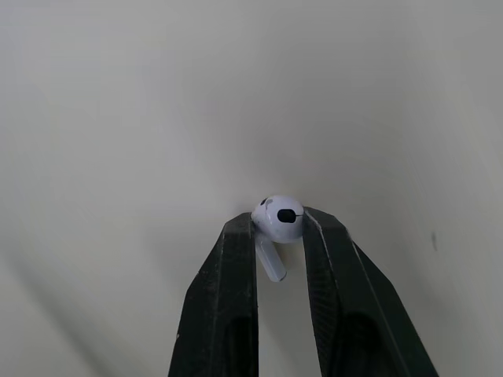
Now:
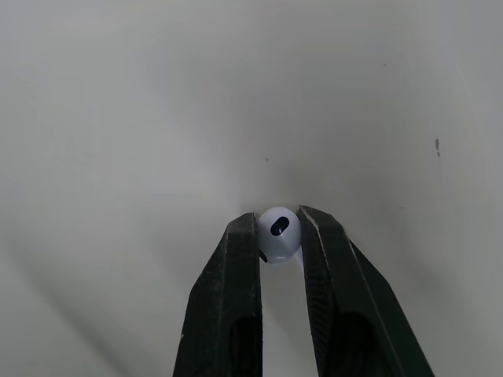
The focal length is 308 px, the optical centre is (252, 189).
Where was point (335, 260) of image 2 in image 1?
on the gripper
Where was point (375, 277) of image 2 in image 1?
on the gripper
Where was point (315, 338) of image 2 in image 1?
on the gripper
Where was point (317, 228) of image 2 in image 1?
on the gripper
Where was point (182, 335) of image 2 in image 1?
on the gripper
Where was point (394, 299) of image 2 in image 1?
on the gripper
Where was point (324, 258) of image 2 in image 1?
on the gripper
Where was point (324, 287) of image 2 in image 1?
on the gripper
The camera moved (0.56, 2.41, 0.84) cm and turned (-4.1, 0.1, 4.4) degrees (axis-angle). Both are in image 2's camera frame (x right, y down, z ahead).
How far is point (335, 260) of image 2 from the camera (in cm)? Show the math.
Same point in image 1: it moves with the camera, so can't triangulate
Estimated depth ≈ 6.9 cm
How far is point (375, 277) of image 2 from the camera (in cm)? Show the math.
Same point in image 1: it moves with the camera, so can't triangulate
Estimated depth ≈ 6.7 cm
